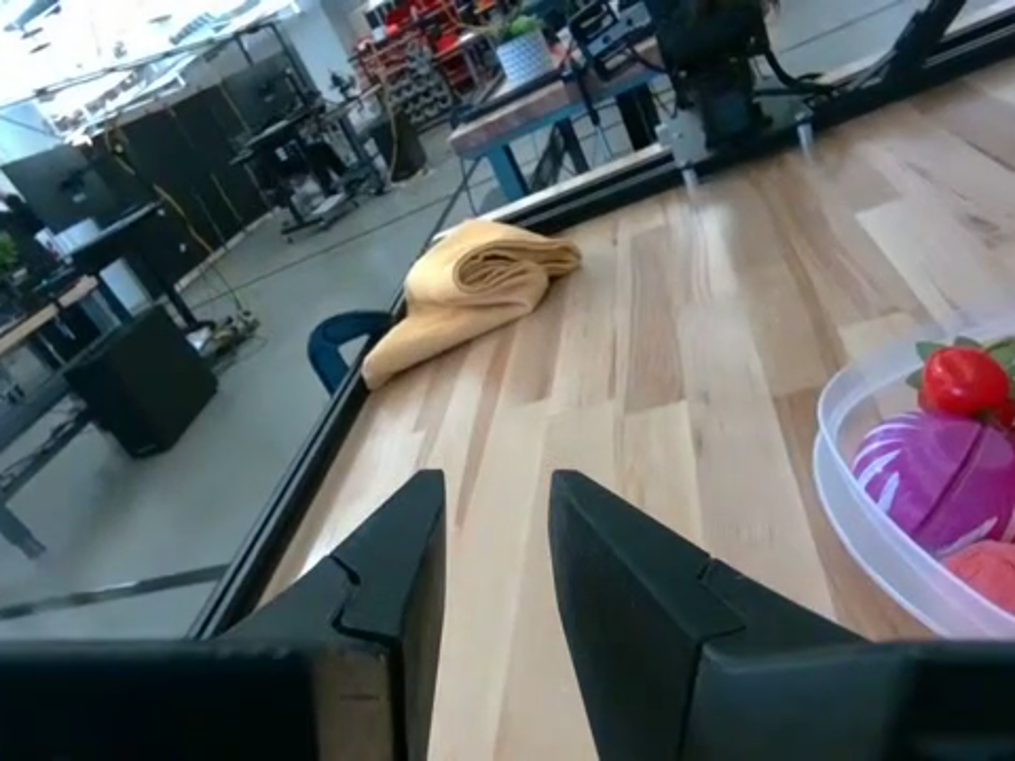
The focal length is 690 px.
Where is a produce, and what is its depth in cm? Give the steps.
Pixel: (937, 466)
Edges: (905, 532), (997, 430)
Span in the image = √((997 - 905)² + (532 - 430)²) = 137 px
Real span ≈ 4.5 cm
Depth = focal length × real span / span in the image = 690 × 4.5 / 137 = 22.7 cm
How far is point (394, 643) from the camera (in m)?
0.06
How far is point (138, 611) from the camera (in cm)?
226.0
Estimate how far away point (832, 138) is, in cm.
61.0
